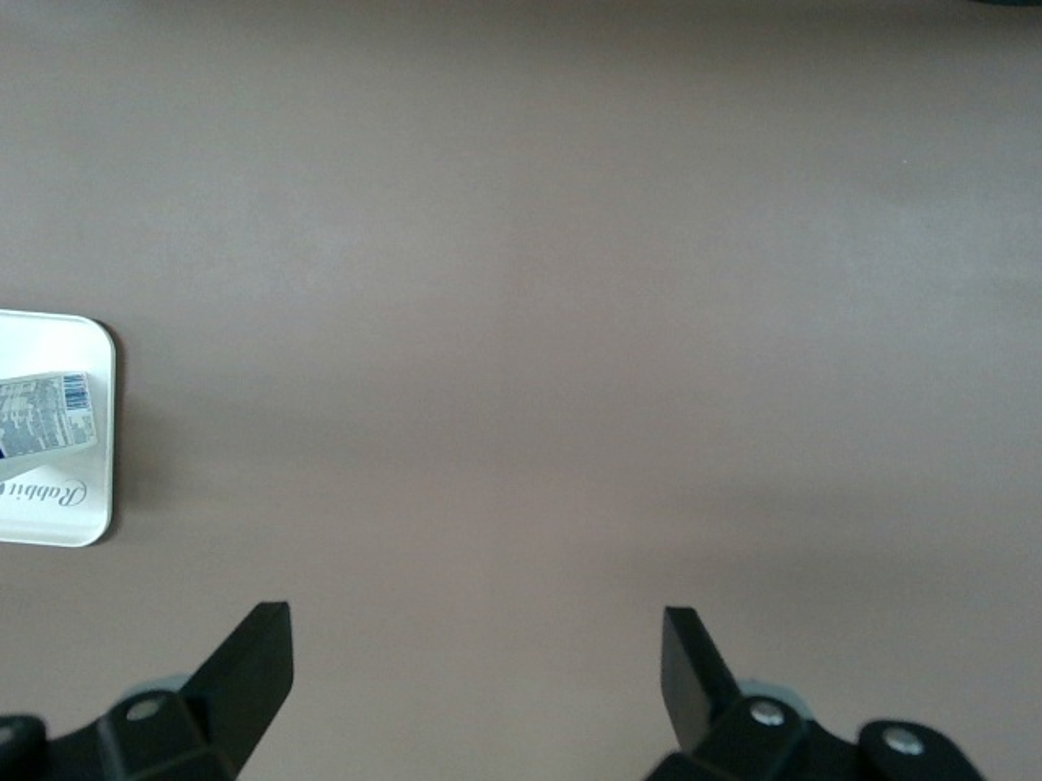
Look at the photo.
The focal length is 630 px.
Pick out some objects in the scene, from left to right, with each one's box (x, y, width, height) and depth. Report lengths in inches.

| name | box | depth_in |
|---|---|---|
| white rectangular tray | [0, 309, 116, 238] | 23.4 |
| white labeled packet | [0, 371, 98, 111] | 21.1 |

